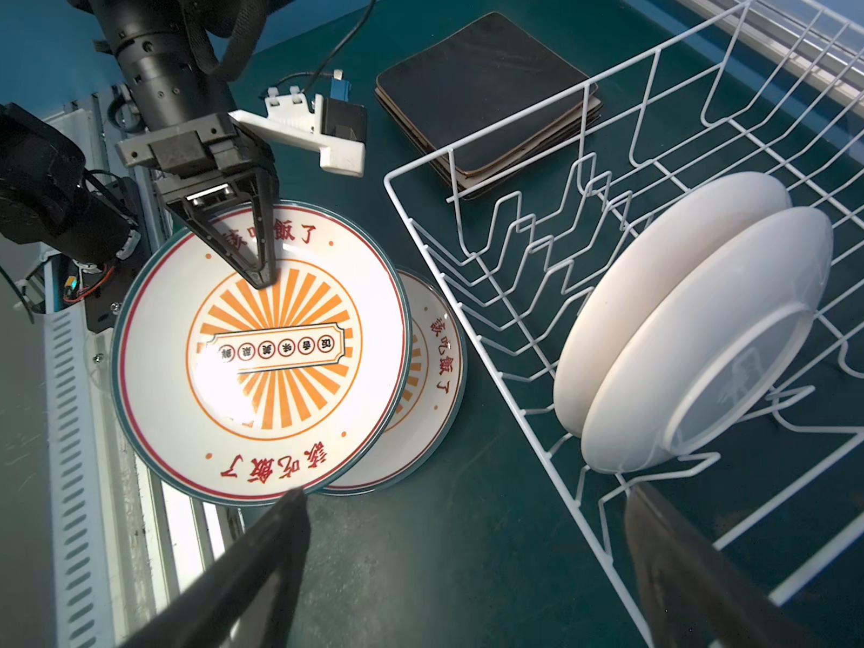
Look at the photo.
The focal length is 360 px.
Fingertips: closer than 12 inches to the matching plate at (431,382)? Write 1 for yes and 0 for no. 1
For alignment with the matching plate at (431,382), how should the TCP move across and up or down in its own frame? 1.0 inches to the left, then 4.7 inches down
